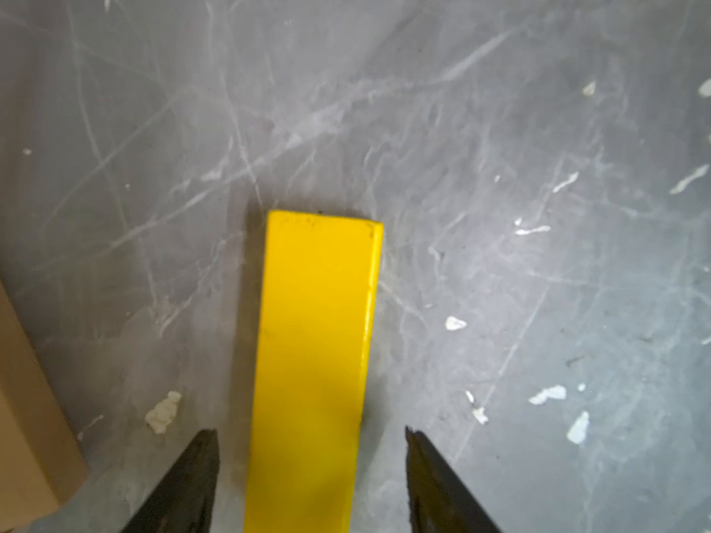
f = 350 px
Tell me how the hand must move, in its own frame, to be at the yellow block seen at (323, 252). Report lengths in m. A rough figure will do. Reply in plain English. Move the gripper 0.00 metres to the right, 0.05 metres up and 0.02 metres forward.
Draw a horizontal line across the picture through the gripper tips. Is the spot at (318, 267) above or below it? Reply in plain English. The spot at (318, 267) appears above the gripper tips in the picture.
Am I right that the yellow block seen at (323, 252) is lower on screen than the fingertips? No.
